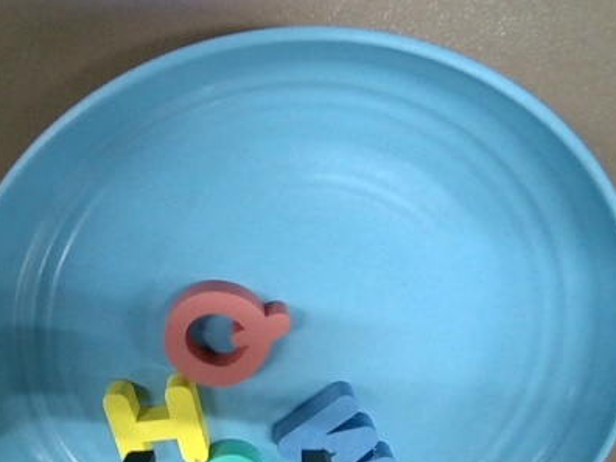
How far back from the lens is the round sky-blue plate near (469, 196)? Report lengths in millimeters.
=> 176
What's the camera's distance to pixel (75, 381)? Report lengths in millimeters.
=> 181
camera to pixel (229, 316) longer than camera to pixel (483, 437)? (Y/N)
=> N
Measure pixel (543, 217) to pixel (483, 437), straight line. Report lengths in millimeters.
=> 80
